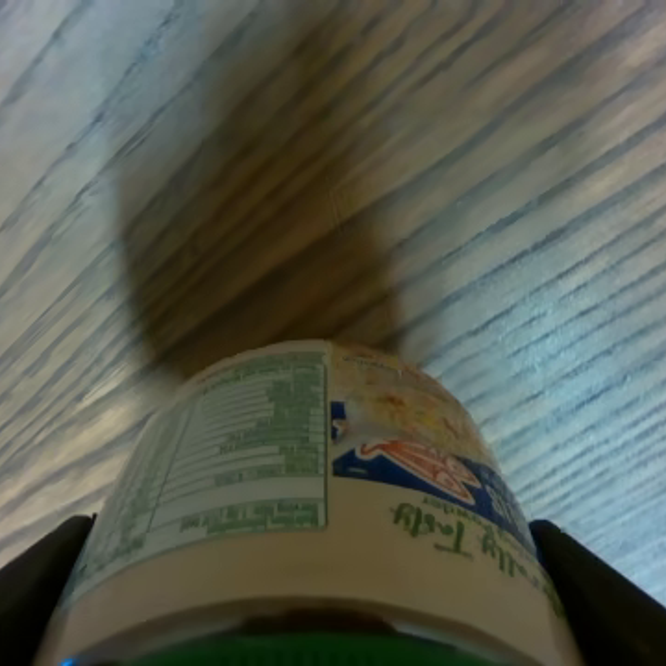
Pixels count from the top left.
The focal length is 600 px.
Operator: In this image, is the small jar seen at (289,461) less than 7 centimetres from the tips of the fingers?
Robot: Yes.
